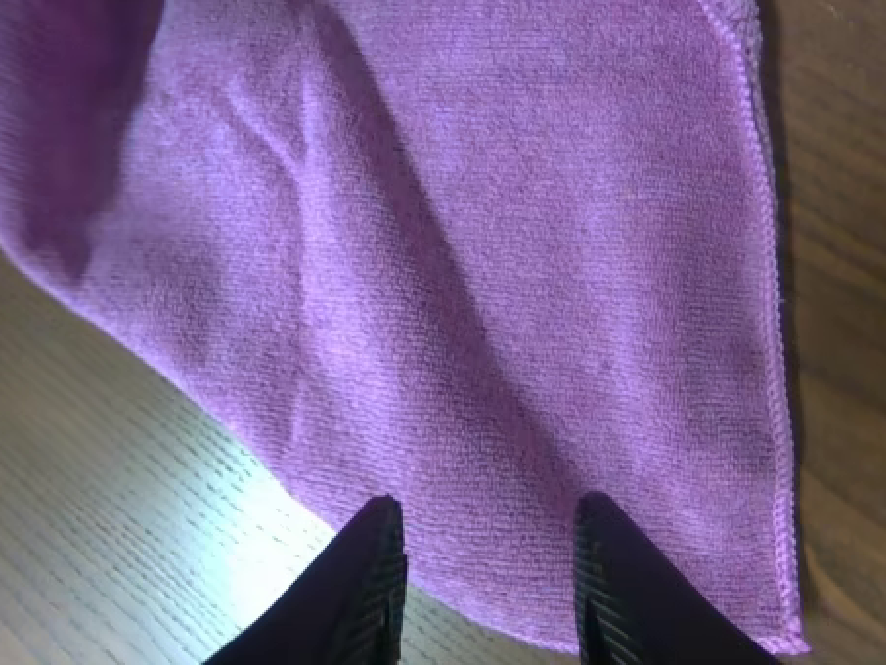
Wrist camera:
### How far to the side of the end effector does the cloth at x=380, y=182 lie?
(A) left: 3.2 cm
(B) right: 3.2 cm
(A)

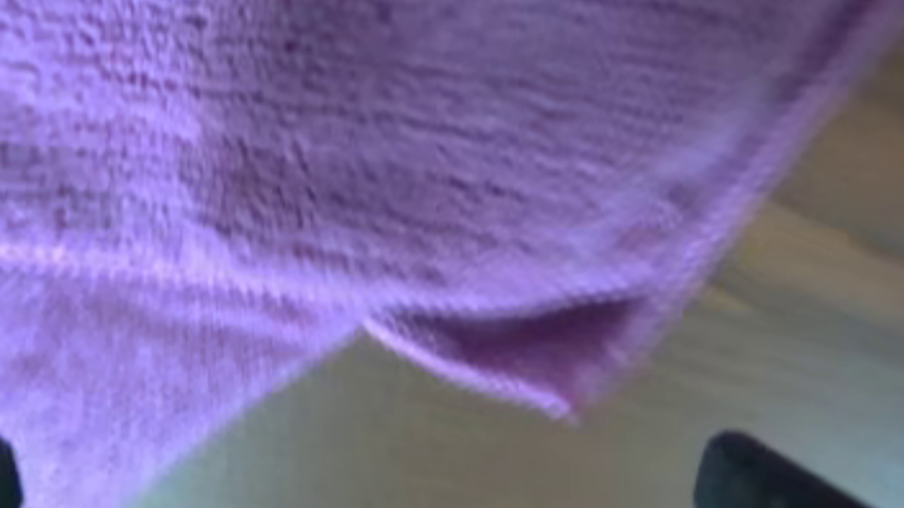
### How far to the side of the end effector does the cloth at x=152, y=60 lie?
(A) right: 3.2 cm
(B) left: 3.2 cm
(B)

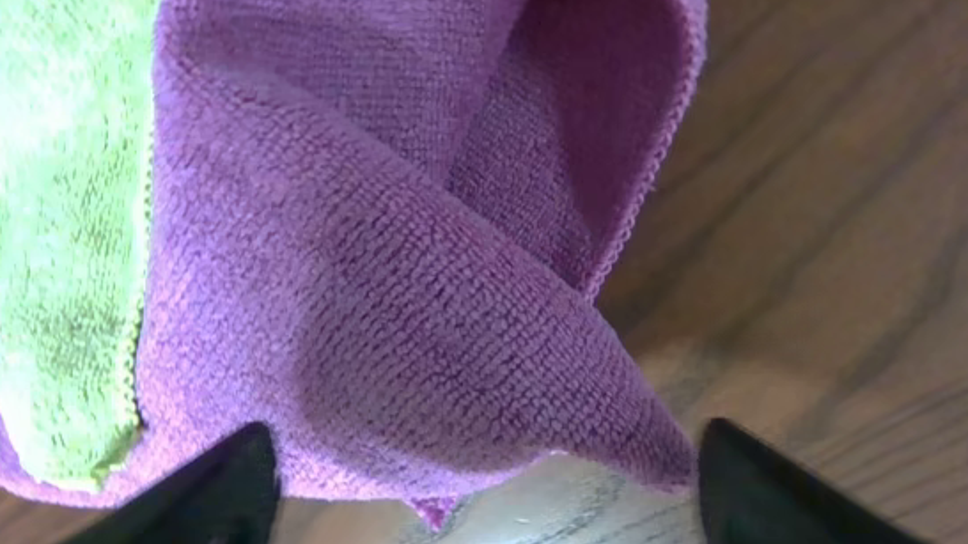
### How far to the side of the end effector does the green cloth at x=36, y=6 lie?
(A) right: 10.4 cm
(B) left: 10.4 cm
(B)

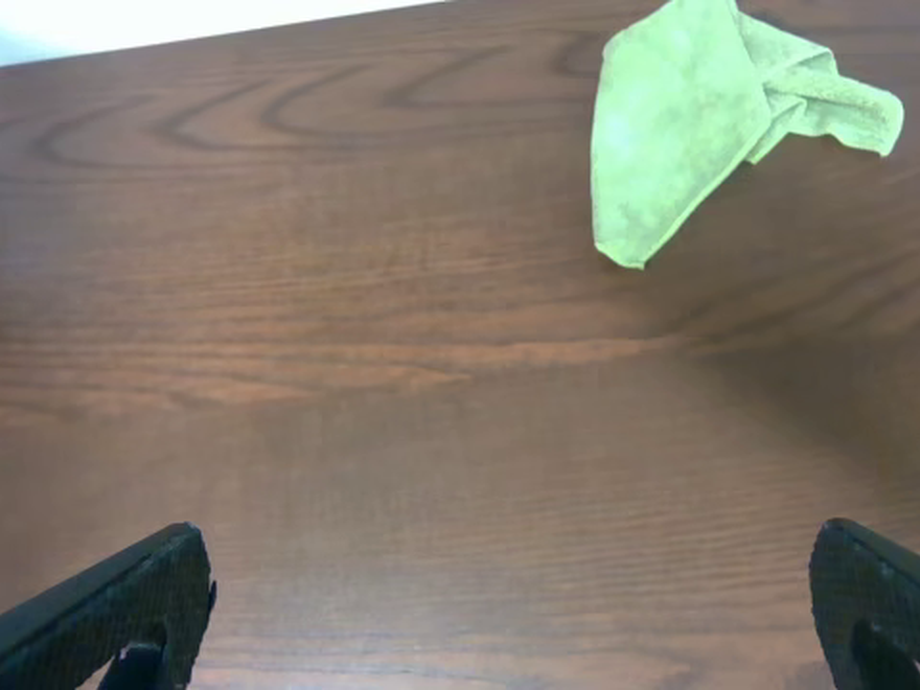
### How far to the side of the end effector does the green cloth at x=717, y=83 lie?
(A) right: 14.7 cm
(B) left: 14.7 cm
(A)

